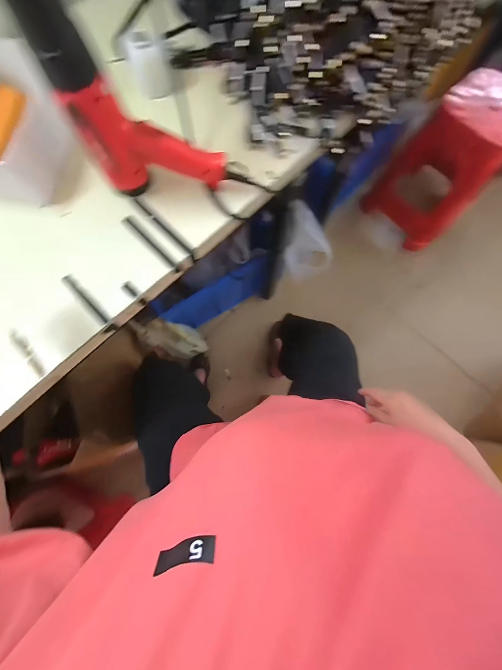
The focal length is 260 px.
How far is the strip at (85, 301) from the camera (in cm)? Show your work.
Edges: (65, 276), (108, 323)
True size ≈ 9.4 cm
Apparent size = √((108 − 65)² + (323 − 276)²) = 64 px
Distance = focal length × true size / apparent size = 260 × 9.4 / 64 = 38.2 cm
